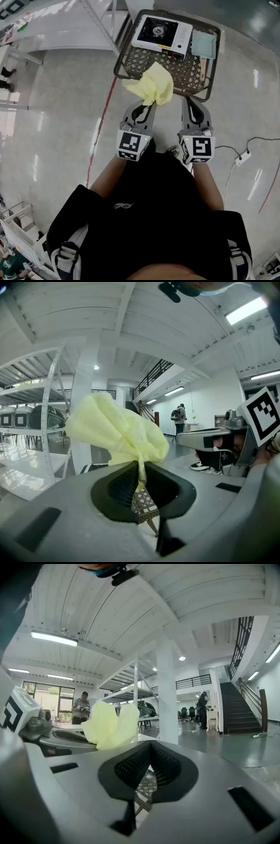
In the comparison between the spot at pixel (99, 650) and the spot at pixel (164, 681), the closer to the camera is the spot at pixel (164, 681).
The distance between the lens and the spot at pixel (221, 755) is 1.03 metres.
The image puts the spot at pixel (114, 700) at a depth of 2.15 metres.
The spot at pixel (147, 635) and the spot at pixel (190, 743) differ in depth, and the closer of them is the spot at pixel (147, 635).
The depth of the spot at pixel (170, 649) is 1.35 metres.
